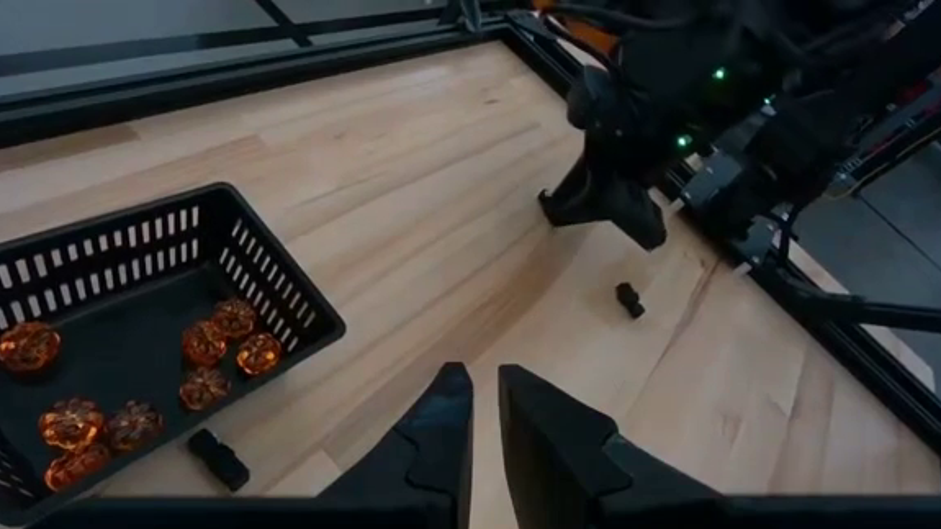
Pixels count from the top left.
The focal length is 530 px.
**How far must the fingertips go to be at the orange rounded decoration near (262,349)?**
~21.6 centimeters

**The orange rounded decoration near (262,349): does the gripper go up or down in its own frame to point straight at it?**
down

